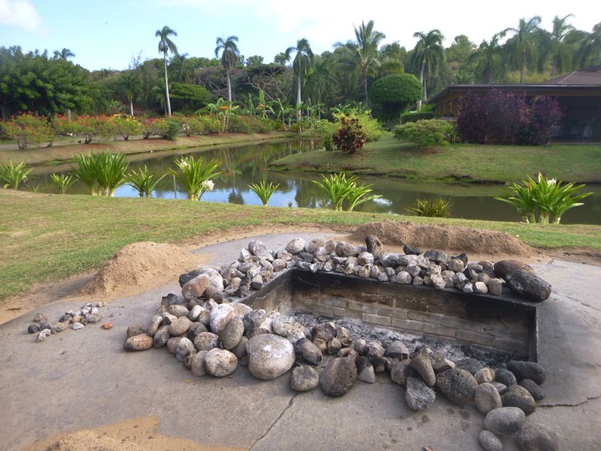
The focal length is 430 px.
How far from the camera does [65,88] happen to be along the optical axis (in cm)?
2820

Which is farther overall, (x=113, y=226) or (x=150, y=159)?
(x=150, y=159)

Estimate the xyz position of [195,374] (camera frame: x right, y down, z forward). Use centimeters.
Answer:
(-67, 96, 278)

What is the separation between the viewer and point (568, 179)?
16.4 metres

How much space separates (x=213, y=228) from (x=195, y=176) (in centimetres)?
393

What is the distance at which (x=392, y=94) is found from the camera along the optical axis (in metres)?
33.8

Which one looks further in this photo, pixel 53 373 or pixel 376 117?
pixel 376 117

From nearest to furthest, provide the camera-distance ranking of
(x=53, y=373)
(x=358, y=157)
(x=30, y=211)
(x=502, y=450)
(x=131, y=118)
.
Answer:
(x=502, y=450)
(x=53, y=373)
(x=30, y=211)
(x=358, y=157)
(x=131, y=118)

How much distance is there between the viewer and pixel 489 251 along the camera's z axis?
5184 millimetres

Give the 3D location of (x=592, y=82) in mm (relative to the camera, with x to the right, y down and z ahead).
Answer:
(14818, -7271, 21938)

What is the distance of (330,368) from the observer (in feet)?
8.61

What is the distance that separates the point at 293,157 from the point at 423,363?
20.6m

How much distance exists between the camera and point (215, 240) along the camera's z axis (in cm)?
611

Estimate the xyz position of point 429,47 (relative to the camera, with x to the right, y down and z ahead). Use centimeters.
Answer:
(1251, -1733, 4209)

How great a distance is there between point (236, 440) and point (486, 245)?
4.05 metres

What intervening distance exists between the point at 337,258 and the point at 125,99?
5147cm

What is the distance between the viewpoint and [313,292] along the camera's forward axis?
4410 millimetres

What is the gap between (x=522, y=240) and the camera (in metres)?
5.58

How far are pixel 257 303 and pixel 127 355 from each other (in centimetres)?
123

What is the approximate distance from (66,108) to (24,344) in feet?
101

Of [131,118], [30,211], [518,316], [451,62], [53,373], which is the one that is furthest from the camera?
[451,62]

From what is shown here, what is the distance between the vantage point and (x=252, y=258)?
450cm

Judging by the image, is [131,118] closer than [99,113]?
Yes
